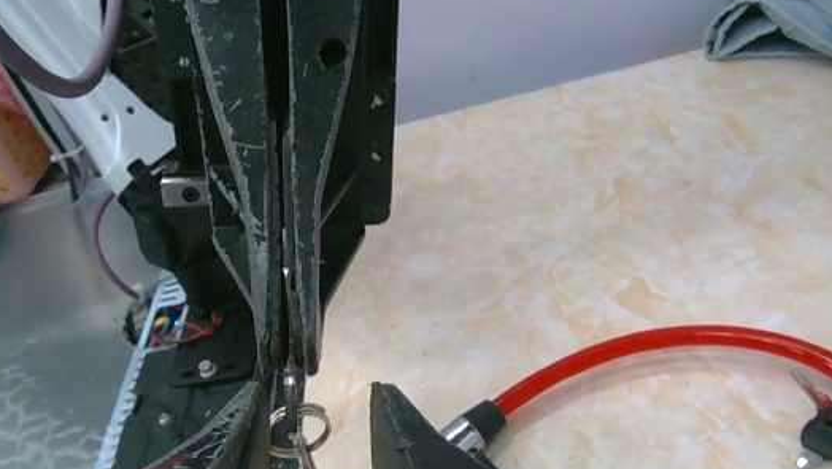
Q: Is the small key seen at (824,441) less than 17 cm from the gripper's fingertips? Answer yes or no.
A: No.
